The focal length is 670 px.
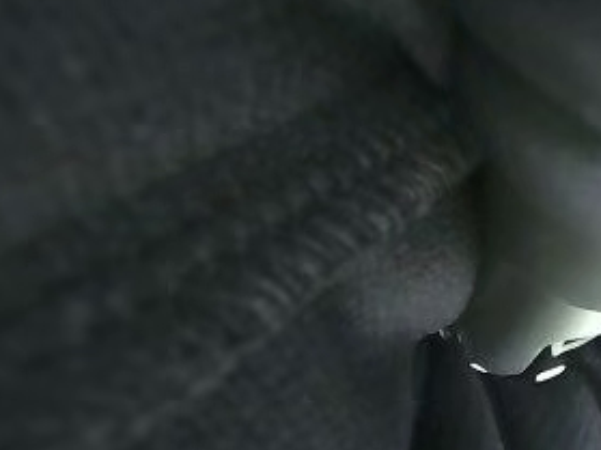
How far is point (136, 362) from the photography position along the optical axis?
47 mm

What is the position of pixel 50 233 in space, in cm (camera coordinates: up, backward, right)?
(-0.1, -4.9, -1.8)

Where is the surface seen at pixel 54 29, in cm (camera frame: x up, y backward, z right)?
(1.4, -5.0, -1.7)

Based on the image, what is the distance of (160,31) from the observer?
53 millimetres

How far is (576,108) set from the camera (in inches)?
2.46

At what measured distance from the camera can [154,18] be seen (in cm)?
5.3

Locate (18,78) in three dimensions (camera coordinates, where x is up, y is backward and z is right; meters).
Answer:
(0.010, -0.048, -0.019)

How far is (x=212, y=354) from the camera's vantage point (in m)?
0.049

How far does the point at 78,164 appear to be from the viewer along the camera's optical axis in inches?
1.92

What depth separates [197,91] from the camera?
54 millimetres

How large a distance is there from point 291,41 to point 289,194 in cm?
1.4

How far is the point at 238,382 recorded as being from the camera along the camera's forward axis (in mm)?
53

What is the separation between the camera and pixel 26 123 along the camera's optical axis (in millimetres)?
48
